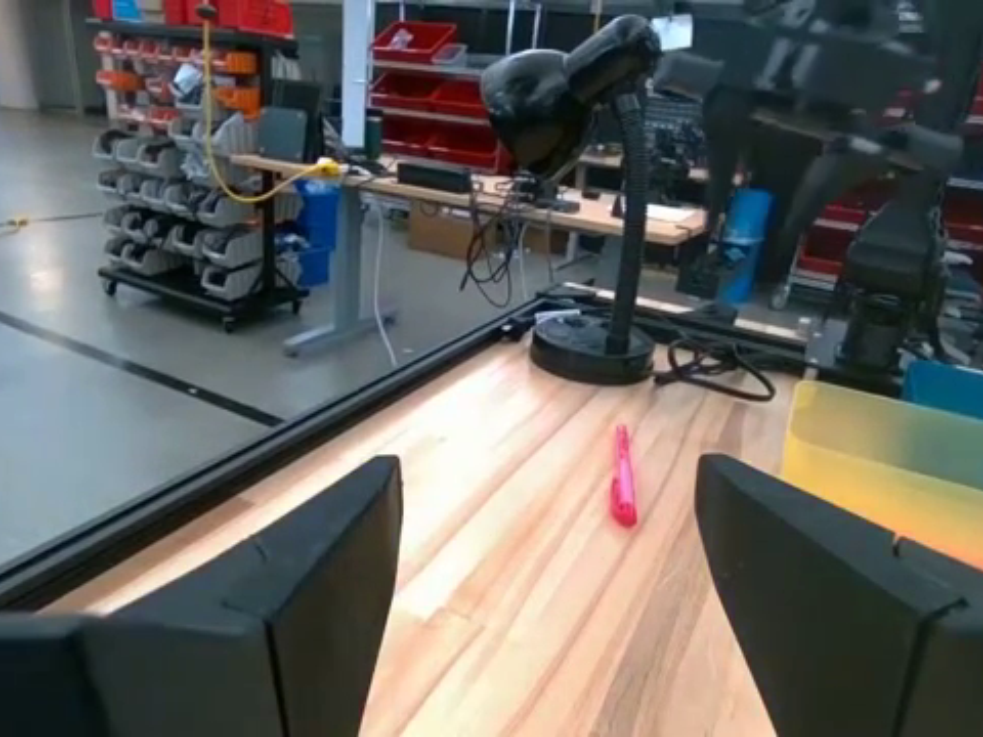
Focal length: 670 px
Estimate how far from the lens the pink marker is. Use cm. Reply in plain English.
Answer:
Roughly 45.7cm.
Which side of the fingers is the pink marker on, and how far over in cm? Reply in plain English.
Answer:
Probably 7.7cm to the right.
